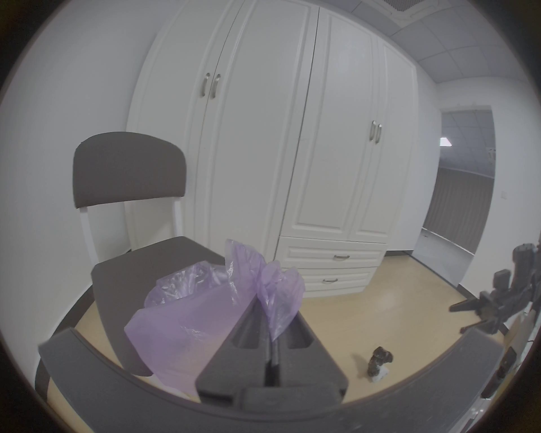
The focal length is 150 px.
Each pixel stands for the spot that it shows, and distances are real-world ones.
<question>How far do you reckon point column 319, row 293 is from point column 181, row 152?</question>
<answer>43 inches</answer>
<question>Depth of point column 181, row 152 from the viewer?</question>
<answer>18 inches</answer>
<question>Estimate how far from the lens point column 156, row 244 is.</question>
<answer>17 inches</answer>
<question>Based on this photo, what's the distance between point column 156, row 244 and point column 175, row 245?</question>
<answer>3 inches</answer>
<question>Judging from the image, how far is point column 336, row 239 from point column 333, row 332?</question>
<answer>21 inches</answer>
